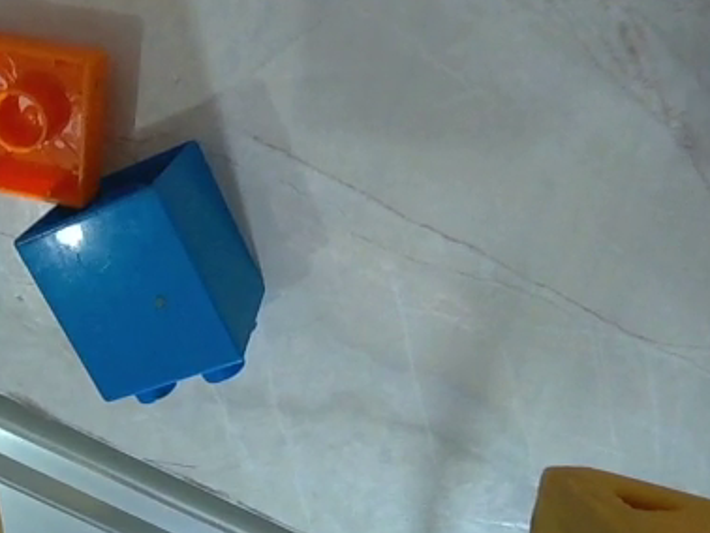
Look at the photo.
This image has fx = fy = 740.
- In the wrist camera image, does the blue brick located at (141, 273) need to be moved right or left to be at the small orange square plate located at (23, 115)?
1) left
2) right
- 1)
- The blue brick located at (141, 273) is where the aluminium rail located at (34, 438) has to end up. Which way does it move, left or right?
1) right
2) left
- 1)
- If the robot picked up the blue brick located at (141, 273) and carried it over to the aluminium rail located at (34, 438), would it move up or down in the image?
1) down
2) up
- 1)
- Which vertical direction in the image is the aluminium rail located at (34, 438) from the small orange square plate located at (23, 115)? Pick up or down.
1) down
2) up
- 1)
